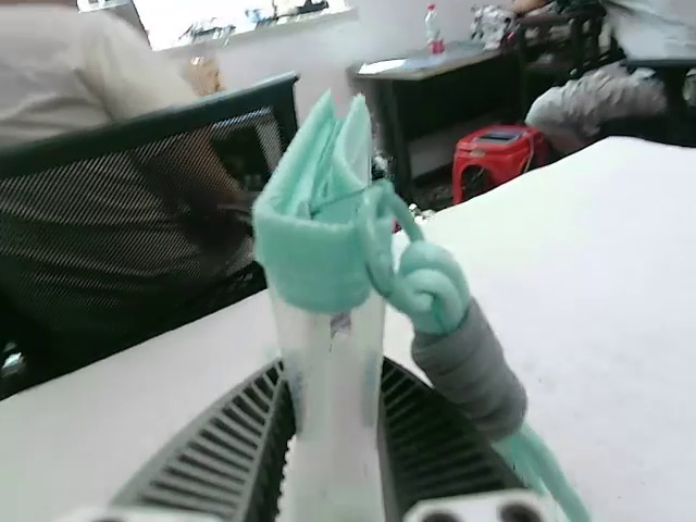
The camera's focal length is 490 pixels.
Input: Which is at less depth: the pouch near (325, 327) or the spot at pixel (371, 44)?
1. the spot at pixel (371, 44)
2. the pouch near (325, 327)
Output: 2
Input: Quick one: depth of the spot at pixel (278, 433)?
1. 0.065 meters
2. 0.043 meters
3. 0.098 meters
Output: 3
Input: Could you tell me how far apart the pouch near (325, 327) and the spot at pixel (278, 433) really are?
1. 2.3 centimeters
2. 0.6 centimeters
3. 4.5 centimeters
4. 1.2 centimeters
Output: 1
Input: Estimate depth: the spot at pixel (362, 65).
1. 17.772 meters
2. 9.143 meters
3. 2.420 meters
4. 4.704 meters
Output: 3
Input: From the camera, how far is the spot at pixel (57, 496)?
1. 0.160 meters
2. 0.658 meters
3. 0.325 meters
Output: 3
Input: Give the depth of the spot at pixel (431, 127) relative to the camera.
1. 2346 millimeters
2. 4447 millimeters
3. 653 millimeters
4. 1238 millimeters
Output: 1
